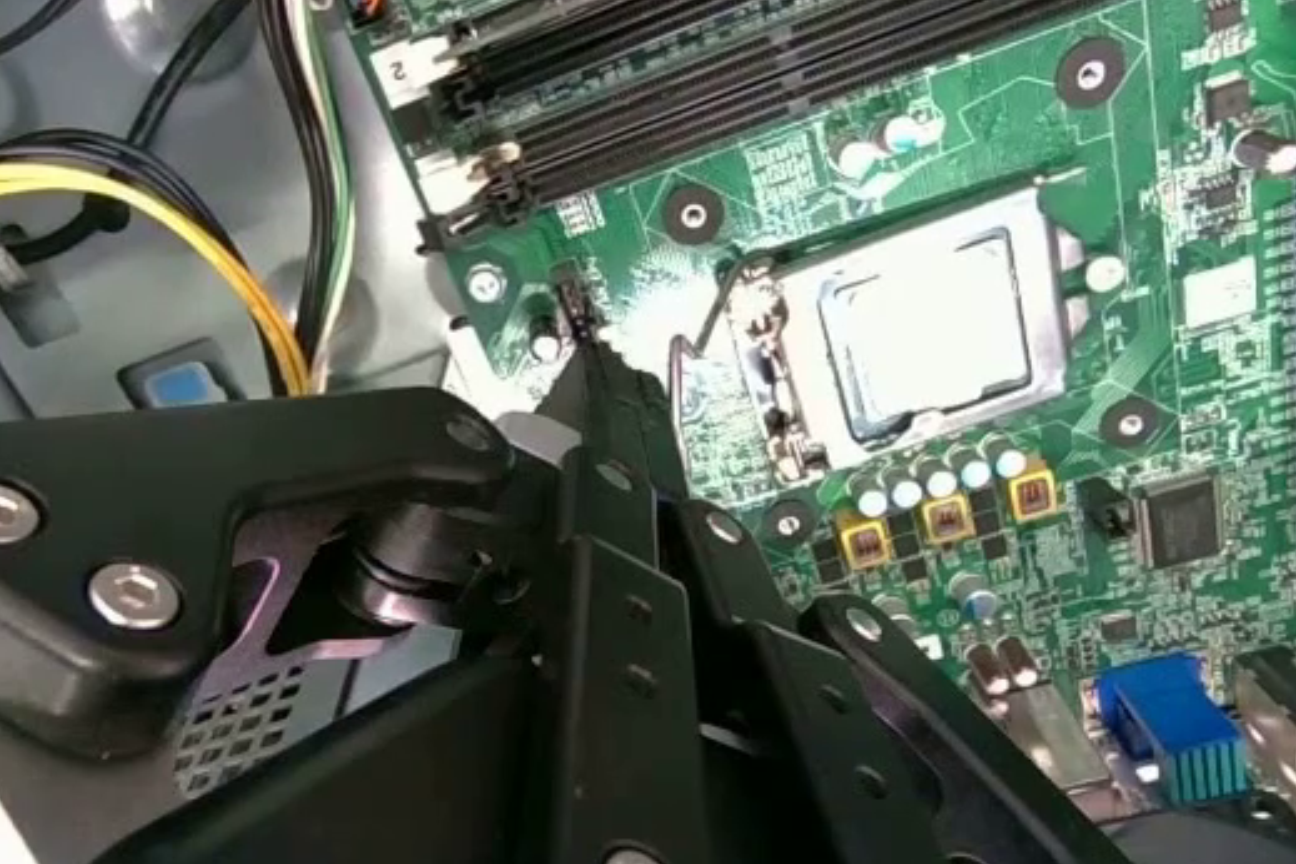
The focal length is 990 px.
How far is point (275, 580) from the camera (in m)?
0.10
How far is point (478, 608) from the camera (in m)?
0.11
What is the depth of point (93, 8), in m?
0.19
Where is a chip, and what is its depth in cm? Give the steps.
Pixel: (1177, 515)
Endpoints: (1139, 530), (1220, 514)
Size in pixels = √((1220 - 1139)² + (530 - 514)²) = 83 px
Physical size ≈ 1.7 cm
Depth = focal length × physical size / size in pixels = 990 × 1.7 / 83 = 20.3 cm
